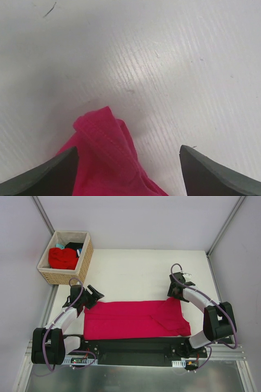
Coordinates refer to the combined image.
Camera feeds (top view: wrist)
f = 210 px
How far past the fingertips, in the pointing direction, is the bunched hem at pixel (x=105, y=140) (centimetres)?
Around 0.9 centimetres forward.
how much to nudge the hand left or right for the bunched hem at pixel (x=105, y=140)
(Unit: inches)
Approximately 0.7 inches left.
